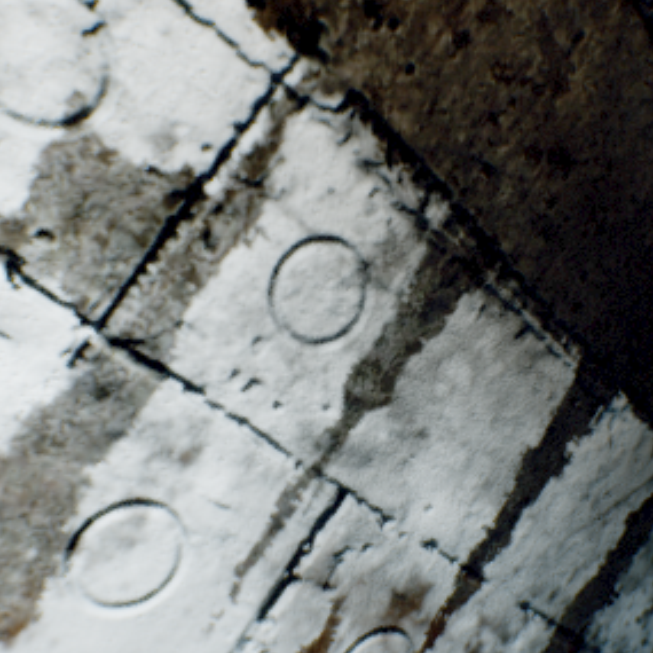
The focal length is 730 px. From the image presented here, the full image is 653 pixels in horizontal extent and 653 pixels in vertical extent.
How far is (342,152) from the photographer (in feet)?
2.47

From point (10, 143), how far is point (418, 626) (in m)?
0.72

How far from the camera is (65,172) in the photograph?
64 centimetres

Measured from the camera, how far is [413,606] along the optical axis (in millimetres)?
907

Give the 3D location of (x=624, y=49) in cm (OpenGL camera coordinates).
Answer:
(36, 33, -89)

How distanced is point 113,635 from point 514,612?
55 centimetres

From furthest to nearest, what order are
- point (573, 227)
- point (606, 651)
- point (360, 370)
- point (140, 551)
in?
point (606, 651), point (573, 227), point (360, 370), point (140, 551)

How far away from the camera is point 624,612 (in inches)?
44.0

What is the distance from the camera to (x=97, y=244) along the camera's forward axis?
25.9 inches

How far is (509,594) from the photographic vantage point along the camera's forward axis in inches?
38.8

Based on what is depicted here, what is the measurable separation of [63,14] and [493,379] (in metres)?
0.60

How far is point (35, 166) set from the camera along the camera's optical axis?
2.05 feet

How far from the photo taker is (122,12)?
0.64 metres

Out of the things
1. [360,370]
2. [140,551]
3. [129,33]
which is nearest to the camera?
[129,33]

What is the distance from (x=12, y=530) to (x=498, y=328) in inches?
22.5

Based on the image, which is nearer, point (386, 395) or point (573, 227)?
point (386, 395)

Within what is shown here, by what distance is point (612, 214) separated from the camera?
0.94 m

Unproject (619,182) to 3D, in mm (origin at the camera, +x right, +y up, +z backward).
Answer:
(379, 183, -933)

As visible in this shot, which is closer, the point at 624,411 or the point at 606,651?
the point at 624,411

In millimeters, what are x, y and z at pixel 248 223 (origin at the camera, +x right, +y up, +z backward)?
(-73, 98, -719)

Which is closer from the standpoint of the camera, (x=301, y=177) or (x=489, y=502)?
(x=301, y=177)

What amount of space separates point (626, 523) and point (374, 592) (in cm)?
45

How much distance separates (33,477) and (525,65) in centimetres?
67
